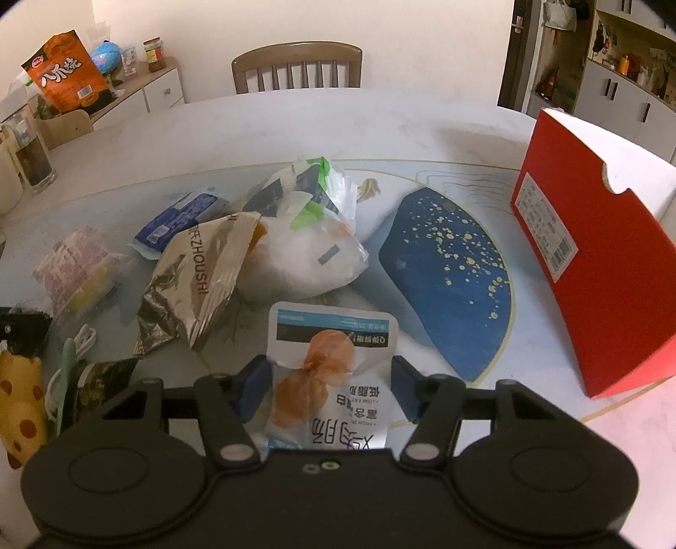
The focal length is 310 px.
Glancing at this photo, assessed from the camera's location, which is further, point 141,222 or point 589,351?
point 141,222

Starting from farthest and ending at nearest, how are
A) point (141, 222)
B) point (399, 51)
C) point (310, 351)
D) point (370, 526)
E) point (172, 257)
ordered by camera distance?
point (399, 51) > point (141, 222) > point (172, 257) > point (310, 351) > point (370, 526)

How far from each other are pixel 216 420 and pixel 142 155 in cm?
45.1

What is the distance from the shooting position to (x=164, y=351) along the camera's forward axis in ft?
0.59

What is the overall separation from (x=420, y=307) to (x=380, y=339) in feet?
0.22

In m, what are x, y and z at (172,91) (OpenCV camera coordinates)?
(-0.584, -0.722, 0.873)

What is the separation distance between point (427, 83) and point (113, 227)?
121.1 cm

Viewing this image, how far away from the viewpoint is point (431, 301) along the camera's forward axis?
20.2 centimetres

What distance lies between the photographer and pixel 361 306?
0.20 metres

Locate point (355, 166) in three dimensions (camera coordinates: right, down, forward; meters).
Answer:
(0.024, -0.127, 0.310)

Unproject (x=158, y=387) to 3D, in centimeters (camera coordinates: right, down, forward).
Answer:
(-5.1, 2.9, 7.9)

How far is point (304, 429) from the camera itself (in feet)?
0.41

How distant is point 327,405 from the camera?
0.429ft

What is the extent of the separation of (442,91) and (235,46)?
2.691 feet

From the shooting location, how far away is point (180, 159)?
342 millimetres

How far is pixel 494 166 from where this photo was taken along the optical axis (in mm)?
324

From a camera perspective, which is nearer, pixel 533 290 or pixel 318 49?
pixel 533 290

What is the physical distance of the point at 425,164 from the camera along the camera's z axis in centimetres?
31.6

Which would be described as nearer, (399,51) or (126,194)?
(126,194)

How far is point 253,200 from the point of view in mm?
227

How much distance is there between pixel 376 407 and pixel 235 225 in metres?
0.13

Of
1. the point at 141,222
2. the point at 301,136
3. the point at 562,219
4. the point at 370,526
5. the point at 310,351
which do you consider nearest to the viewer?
the point at 370,526

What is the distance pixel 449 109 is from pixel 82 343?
581 millimetres
